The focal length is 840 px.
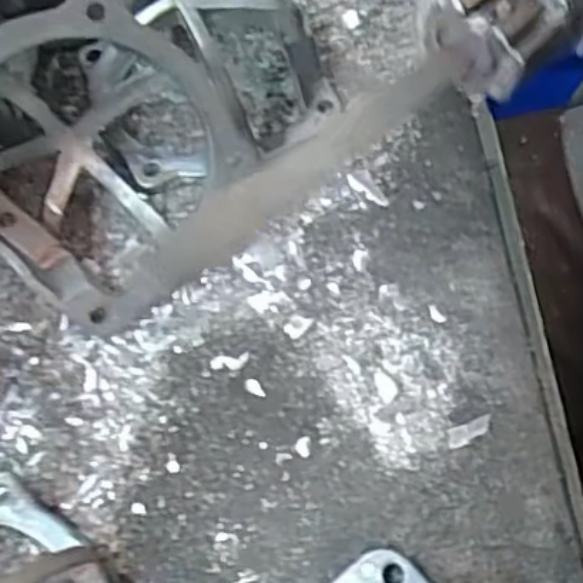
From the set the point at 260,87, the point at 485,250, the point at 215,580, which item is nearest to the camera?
the point at 215,580

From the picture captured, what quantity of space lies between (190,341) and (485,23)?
13.1cm

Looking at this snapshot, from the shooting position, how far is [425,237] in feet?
0.876

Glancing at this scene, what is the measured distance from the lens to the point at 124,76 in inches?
10.42

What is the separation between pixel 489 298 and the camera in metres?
0.255

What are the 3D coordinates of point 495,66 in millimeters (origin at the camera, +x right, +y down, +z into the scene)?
(47, -52, 189)

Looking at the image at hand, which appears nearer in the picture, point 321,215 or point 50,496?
point 50,496

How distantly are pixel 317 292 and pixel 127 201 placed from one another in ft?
0.227

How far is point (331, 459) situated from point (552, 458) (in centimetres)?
6.3

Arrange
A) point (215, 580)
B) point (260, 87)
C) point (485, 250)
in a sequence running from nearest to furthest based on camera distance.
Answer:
point (215, 580) < point (485, 250) < point (260, 87)

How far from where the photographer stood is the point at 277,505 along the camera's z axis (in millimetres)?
237

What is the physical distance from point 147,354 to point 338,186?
0.082m

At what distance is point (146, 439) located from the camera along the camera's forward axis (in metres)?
0.249

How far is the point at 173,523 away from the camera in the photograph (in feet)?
0.780

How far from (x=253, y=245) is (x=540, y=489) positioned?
0.379 feet

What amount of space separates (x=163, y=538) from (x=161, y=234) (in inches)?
3.72

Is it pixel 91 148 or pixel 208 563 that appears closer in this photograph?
pixel 208 563

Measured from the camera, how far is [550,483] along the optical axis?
0.753 ft

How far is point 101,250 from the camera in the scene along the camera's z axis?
0.910ft

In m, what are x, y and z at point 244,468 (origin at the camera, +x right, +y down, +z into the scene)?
(-0.013, 0.050, 0.242)

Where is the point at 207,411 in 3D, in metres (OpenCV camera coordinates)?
(-0.024, 0.035, 0.251)

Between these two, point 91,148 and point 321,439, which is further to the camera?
point 91,148

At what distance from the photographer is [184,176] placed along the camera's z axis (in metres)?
0.281
